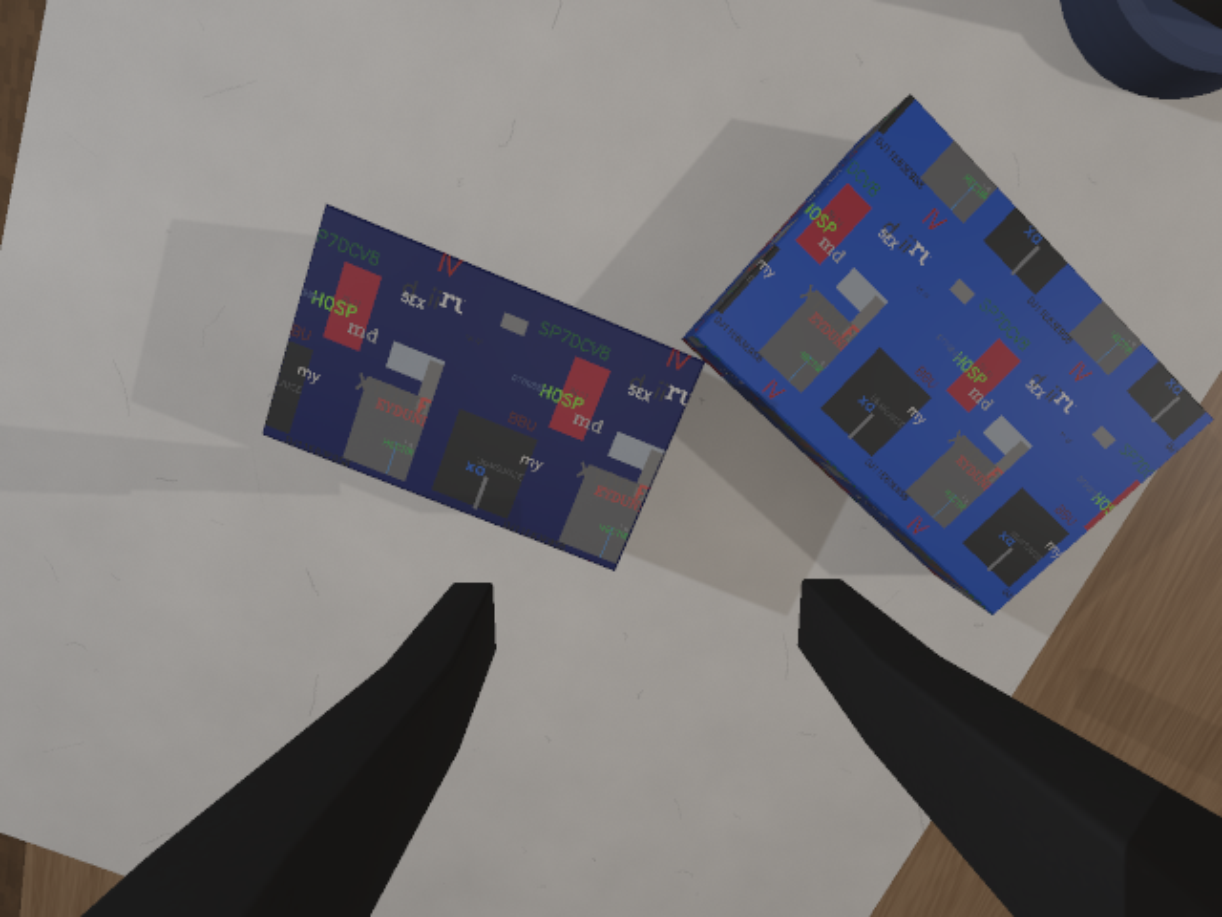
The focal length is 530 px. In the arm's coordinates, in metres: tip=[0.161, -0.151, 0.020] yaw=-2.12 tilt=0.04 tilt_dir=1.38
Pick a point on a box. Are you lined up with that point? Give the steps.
Box: at (476, 390)
Going straight down, the gripper lands at: (633, 486)
Error right in the picture ≈ -0.045 m
Error up in the picture ≈ 0.041 m
Picture right, in the arm's axes = (cos(yaw), sin(yaw)) = (cos(-2.12), sin(-2.12)) = (-0.522, -0.853)
Picture up, in the arm's axes = (-sin(yaw), cos(yaw)) = (0.853, -0.522)
Move = error right × picture right + error up × picture up = -0.045 × (-0.522, -0.853) + 0.041 × (0.853, -0.522) = (0.058, 0.017) m
New position = tip + move = (0.161, -0.151) + (0.058, 0.017) = (0.219, -0.134) m
Distance to move = √(0.058² + 0.017²) = 0.060 m
Lined up (within 0.02 m)? 0.060 ≥ 0.02, so no
